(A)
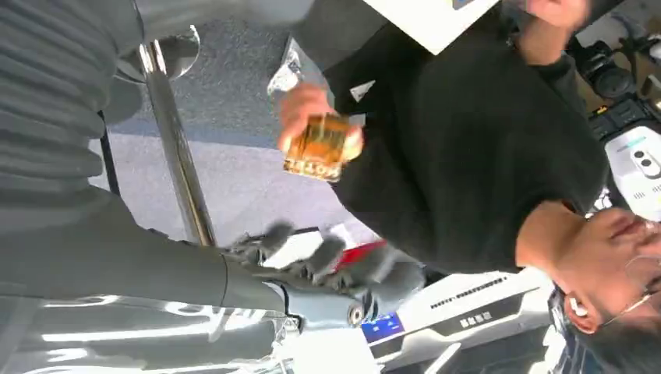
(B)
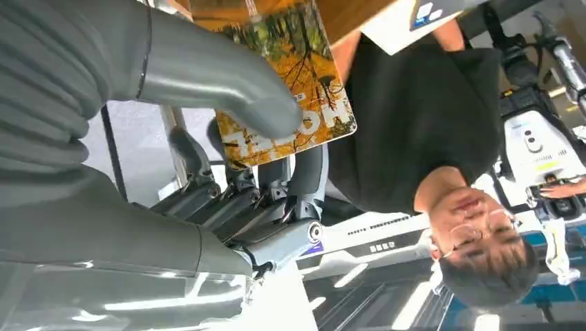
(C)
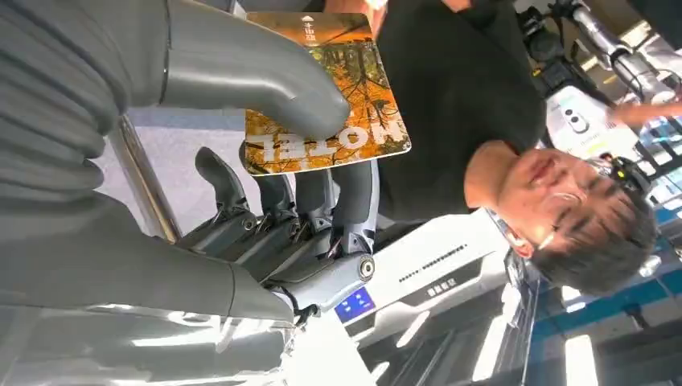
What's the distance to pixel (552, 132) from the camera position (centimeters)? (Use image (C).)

Around 164.4 cm

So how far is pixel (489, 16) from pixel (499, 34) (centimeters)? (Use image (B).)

Around 16.9 cm

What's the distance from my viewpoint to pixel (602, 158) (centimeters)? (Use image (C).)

Around 159.0 cm

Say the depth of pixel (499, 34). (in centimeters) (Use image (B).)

Around 182.5 cm

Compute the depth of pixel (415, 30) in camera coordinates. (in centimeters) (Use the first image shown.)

Around 42.5 cm

